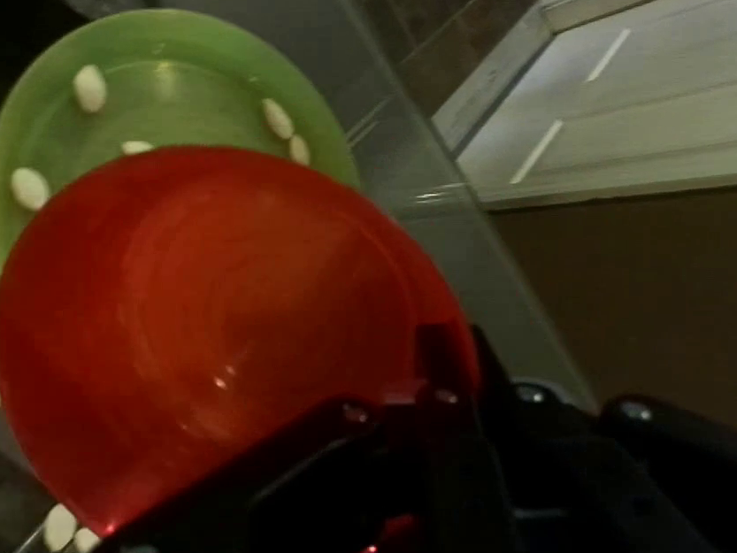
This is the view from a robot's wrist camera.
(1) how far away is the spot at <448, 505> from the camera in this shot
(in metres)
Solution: around 0.089m
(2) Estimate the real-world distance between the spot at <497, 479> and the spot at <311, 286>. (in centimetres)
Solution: around 9.4cm
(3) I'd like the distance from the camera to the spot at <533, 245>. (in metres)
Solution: around 0.941m
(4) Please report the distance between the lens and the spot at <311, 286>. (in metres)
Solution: around 0.178m
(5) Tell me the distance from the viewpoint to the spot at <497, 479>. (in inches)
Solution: around 3.8in
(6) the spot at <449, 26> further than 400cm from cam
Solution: nope
